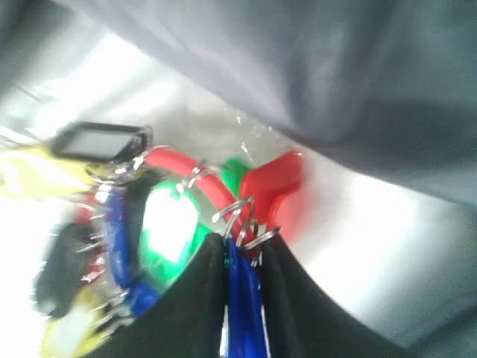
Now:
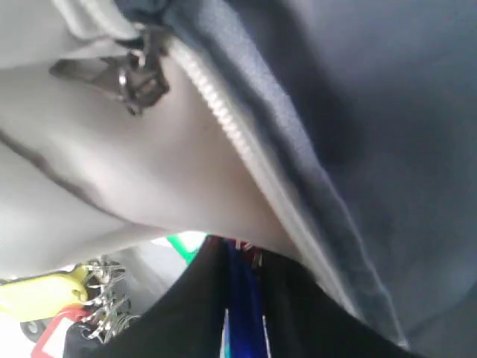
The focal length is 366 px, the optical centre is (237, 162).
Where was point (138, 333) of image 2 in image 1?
on the gripper
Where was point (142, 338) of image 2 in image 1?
on the gripper
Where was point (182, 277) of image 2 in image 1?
on the gripper
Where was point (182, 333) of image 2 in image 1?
on the gripper
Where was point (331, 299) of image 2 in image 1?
on the gripper
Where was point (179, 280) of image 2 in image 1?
on the gripper
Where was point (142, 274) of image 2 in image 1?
out of view
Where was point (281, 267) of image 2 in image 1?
on the gripper
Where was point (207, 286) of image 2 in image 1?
on the gripper
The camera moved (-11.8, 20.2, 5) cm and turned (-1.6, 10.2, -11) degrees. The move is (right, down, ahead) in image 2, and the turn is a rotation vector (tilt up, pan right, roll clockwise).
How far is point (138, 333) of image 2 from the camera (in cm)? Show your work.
In image 1: it moves with the camera, so can't triangulate
Depth by eye ≈ 6.6 cm
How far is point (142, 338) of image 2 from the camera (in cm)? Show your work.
In image 1: it moves with the camera, so can't triangulate
Depth by eye ≈ 6.5 cm
